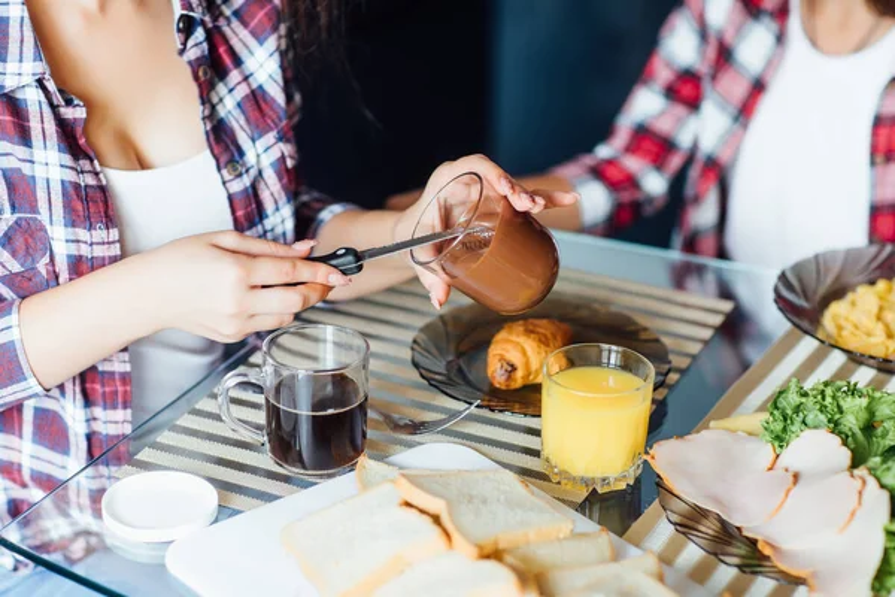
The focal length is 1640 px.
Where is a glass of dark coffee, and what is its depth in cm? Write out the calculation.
Position in the image: (308, 399)
Edges: (303, 475), (312, 324)
Size in pixels = √((312 - 303)² + (475 - 324)²) = 151 px
True size ≈ 9.5 cm
Distance from the camera = focal length × true size / size in pixels = 1640 × 9.5 / 151 = 103.2 cm
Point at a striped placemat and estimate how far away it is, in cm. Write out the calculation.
Position in the image: (415, 396)
Edges: (120, 472), (728, 306)
Size in pixels = √((728 - 120)² + (472 - 306)²) = 630 px
True size ≈ 43.6 cm
Distance from the camera = focal length × true size / size in pixels = 1640 × 43.6 / 630 = 113.5 cm
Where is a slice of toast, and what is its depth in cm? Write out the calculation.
Position in the image: (484, 509)
Edges: (396, 484), (570, 533)
Size in pixels = √((570 - 396)² + (533 - 484)²) = 181 px
True size ≈ 10.4 cm
Distance from the camera = focal length × true size / size in pixels = 1640 × 10.4 / 181 = 94.2 cm
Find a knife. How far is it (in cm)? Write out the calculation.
Position in the image: (361, 257)
Edges: (308, 260), (466, 230)
Size in pixels = √((466 - 308)² + (260 - 230)²) = 161 px
True size ≈ 10.1 cm
Distance from the camera = focal length × true size / size in pixels = 1640 × 10.1 / 161 = 102.9 cm
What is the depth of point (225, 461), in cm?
105.7
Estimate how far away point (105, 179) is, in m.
1.207
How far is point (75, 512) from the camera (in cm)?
101.0
